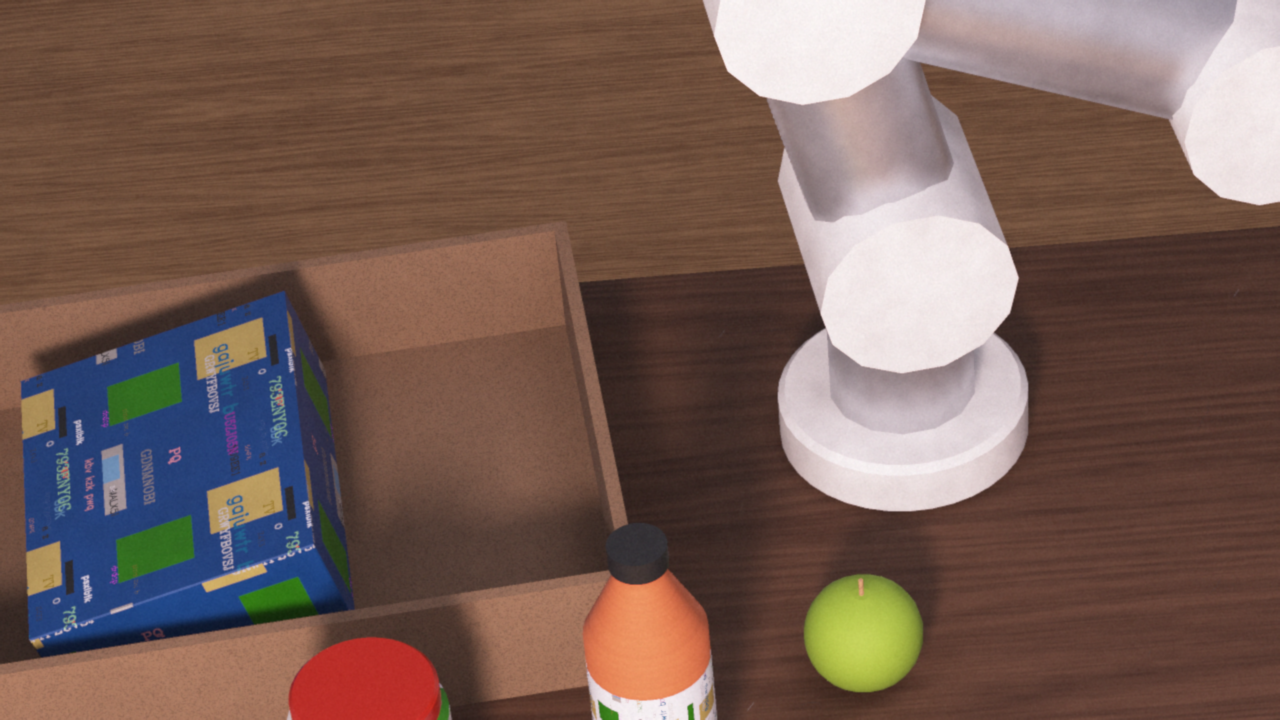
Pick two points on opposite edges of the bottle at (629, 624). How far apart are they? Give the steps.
True span ≈ 6.0 cm
Opposite edges: (583, 629), (706, 618)
Apparent span = √((706 − 583)² + (629 − 618)²) = 123 px
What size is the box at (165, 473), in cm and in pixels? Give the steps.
True span ≈ 17.1 cm
Opposite edges: (25, 495), (334, 448)
Apparent span = √((334 − 25)² + (495 − 448)²) = 313 px
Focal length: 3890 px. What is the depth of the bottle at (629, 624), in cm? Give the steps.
Depth = focal length × true span ÷ apparent span = 3890 × 6.0 ÷ 123 = 189.8 cm
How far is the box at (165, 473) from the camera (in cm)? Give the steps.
Depth = focal length × true span ÷ apparent span = 3890 × 17.1 ÷ 313 = 212.5 cm
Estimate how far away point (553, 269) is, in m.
2.267
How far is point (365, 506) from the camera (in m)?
2.191
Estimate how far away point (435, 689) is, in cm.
190.2
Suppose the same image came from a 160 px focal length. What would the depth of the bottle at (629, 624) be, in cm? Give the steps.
Depth = focal length × true span ÷ apparent span = 160 × 6.0 ÷ 123 = 7.8 cm
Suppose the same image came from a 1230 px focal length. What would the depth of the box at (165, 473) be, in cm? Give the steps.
Depth = focal length × true span ÷ apparent span = 1230 × 17.1 ÷ 313 = 67.2 cm
